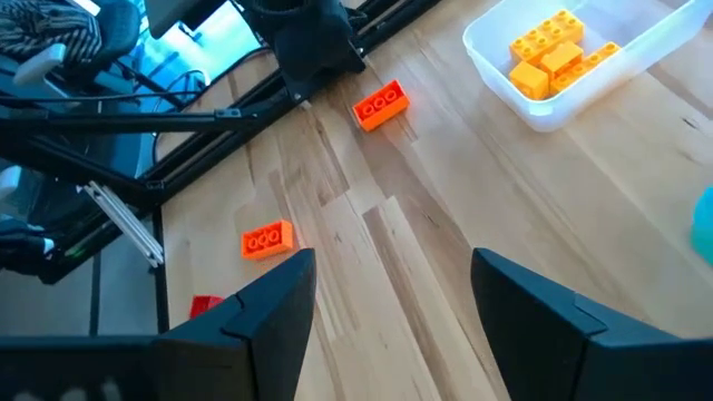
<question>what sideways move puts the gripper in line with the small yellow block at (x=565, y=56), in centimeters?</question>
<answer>Maybe 18.2 centimeters right.</answer>
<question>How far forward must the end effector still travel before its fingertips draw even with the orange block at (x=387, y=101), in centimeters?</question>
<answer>36.8 centimeters forward.</answer>
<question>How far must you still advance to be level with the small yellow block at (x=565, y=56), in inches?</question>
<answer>10.9 inches along the approach axis.</answer>
